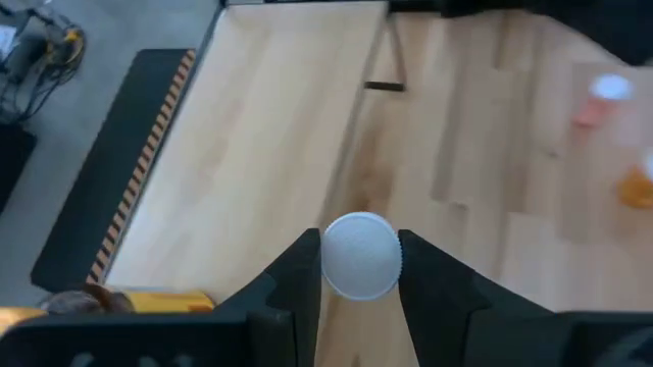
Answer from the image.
- Looking at this photo, what's the depth of the point at <57, 84>?
- The depth is 235.3 centimetres.
- What distance separates the point at <31, 190> from the camera?
- 206.4 centimetres, roughly.
- Which is closest to the camera between the point at <446, 127> and the point at <167, 283>?
- The point at <167, 283> is in front.
- Give the depth of the point at <380, 115> relative to the camera.
- Its depth is about 44.5 centimetres.
